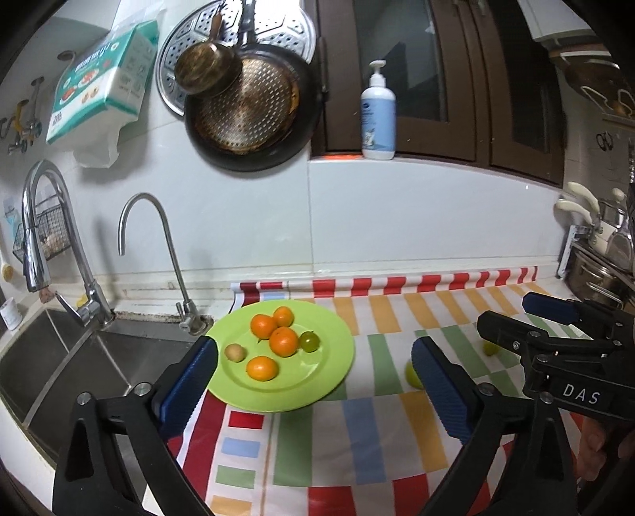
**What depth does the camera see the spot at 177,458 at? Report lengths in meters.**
0.174 m

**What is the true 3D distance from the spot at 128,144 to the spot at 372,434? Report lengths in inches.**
24.3 in

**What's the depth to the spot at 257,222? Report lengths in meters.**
0.418 m

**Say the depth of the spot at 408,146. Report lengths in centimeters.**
41.6 cm

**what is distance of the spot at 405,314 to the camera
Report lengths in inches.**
15.6 in

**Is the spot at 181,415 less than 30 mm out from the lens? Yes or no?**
no

